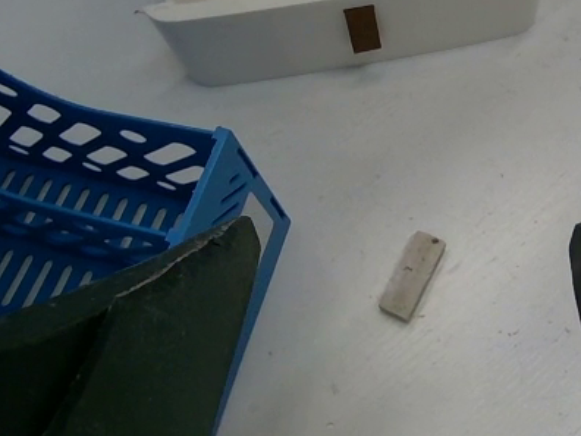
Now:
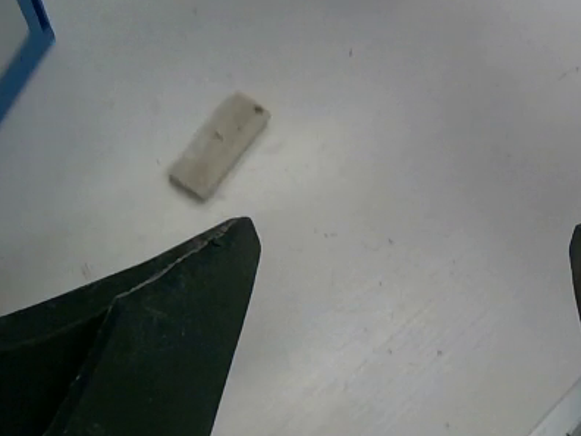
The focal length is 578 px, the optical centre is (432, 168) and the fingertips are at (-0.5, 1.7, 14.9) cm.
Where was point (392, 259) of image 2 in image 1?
[571, 346]
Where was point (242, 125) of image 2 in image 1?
[425, 256]
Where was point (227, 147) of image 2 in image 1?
[417, 276]
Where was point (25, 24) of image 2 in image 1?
[270, 219]
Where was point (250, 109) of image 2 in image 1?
[428, 242]
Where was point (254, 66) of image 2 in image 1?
[428, 206]
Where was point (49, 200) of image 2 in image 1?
[304, 338]
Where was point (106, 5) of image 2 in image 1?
[318, 188]
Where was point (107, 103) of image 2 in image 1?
[330, 260]
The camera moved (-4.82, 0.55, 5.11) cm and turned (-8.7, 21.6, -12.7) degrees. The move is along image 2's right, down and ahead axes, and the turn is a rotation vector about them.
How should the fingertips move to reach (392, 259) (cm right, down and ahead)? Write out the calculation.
Match in image 1: (571, 346)
Lens distortion: small
With the camera's turn undone = (571, 346) rotated by (8.7, -21.6, 12.7) degrees = (319, 253)
Parallax in x = 319 - 392 = -73 px
Pixels from centre = 319 - 432 = -113 px
Depth = (focal length * move right - pixels from centre * move ahead) / parallax = (578 * (-4.82) - (-113) * 5.11) / (-73) = (-2785.96 - (-577.43)) / (-73) = -2208.53 / (-73) = 30.3 cm
Right of the camera = (x - centre x) * depth / focal length = (392 - 432) * 30.3 / 578 = -2.1 cm
Down from the camera = (y - centre y) * depth / focal length = (259 - 168) * 30.3 / 578 = 4.8 cm
Offset = (right, down, depth) - fingertips = (-2.1, 4.8, 30.3) - (-0.5, 1.7, 14.9) = (-1.6, 3.1, 15.4) cm
Between the fingers? no
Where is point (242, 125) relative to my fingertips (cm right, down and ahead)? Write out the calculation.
Match in image 1: (425, 256)
Lens distortion: small
With the camera's turn undone = (425, 256) rotated by (8.7, -21.6, 12.7) degrees = (187, 141)
Parallax in x = 187 - 242 = -55 px
Pixels from centre = 187 - 432 = -245 px
Depth = (focal length * move right - pixels from centre * move ahead) / parallax = (578 * (-4.82) - (-245) * 5.11) / (-55) = (-2785.96 - (-1251.95)) / (-55) = -1534.01 / (-55) = 27.9 cm
Right of the camera = (x - centre x) * depth / focal length = (242 - 432) * 27.9 / 578 = -9.2 cm
Down from the camera = (y - centre y) * depth / focal length = (125 - 168) * 27.9 / 578 = -2.1 cm
Offset = (right, down, depth) - fingertips = (-9.2, -2.1, 27.9) - (-0.5, 1.7, 14.9) = (-8.7, -3.8, 13.0) cm
Between the fingers? no
